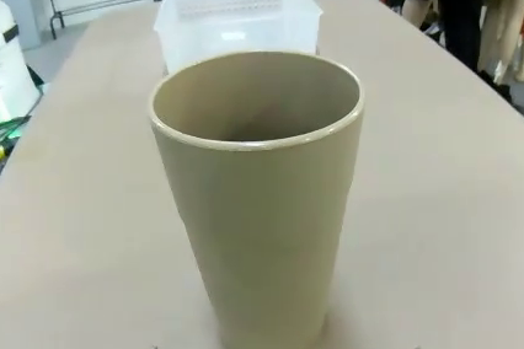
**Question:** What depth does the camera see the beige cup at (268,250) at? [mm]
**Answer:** Roughly 183 mm from the viewpoint.

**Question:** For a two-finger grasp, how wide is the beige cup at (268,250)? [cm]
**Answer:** I'd say 7.3 cm.

